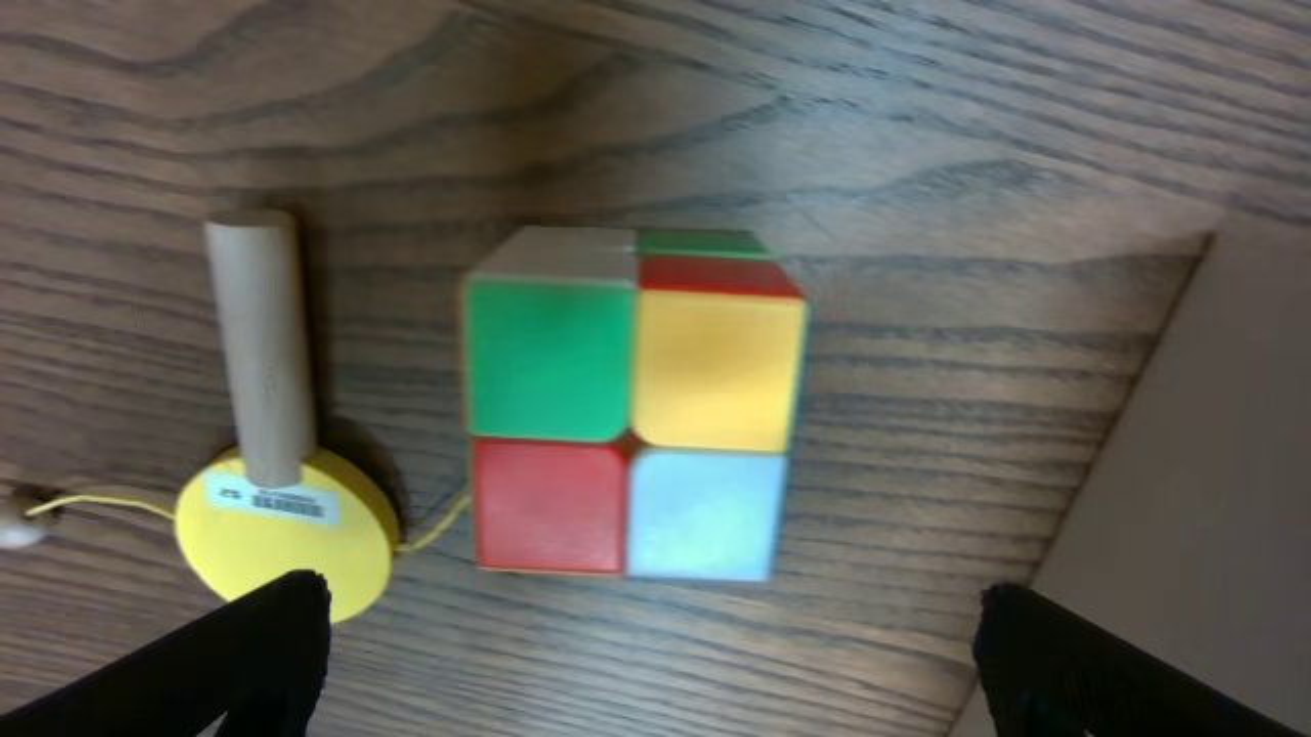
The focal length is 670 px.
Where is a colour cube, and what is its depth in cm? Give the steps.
Location: (636, 326)
Endpoints: (465, 398), (792, 407)
Span in the image = √((792 − 465)² + (407 − 398)²) = 327 px
Physical span ≈ 4.8 cm
Depth = focal length × physical span ÷ span in the image = 670 × 4.8 ÷ 327 = 9.8 cm
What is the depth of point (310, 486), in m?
0.148
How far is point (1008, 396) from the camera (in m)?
0.152
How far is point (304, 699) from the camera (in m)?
0.089
